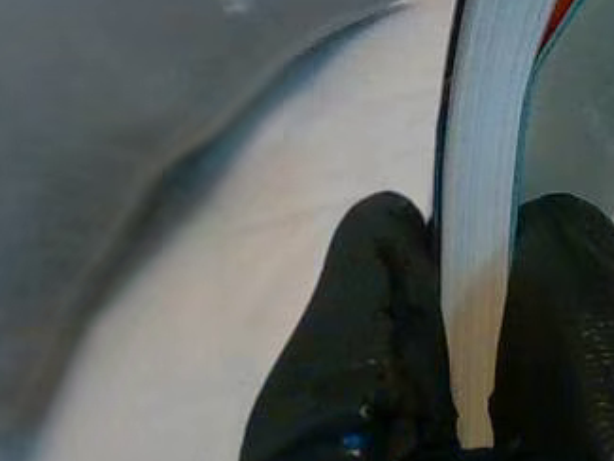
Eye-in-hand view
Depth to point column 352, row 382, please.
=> 6.5 centimeters or so.
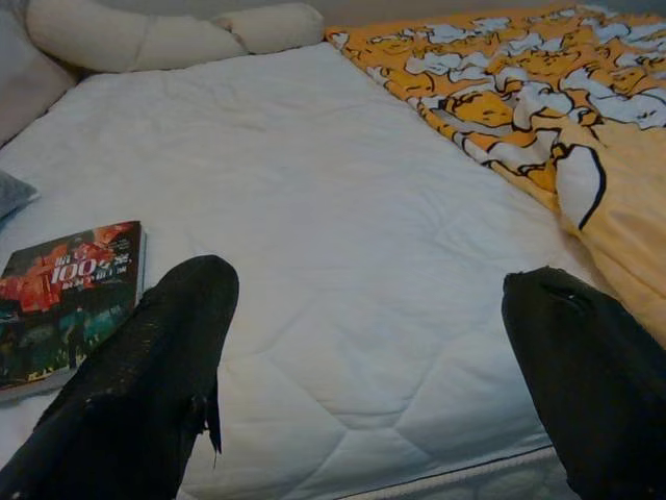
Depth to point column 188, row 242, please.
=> 49.5 centimeters or so.
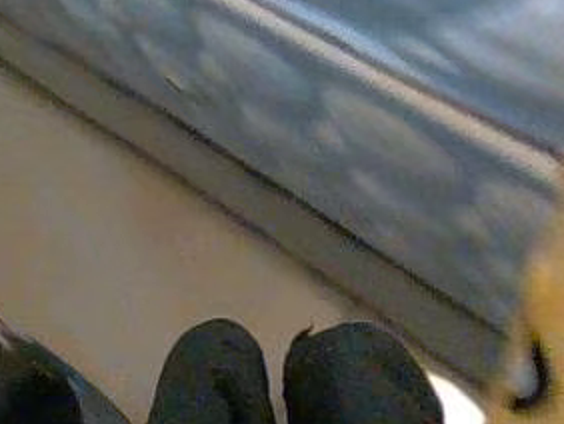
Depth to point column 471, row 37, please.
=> 23.5 centimeters or so.
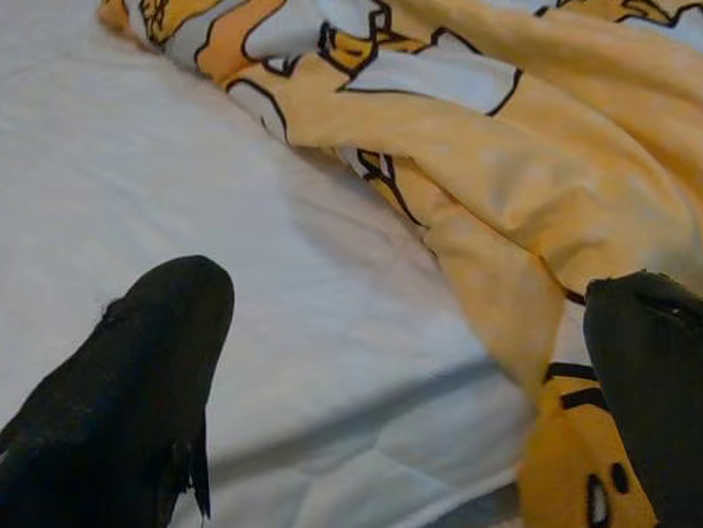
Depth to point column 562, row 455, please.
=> 26.5 centimeters or so.
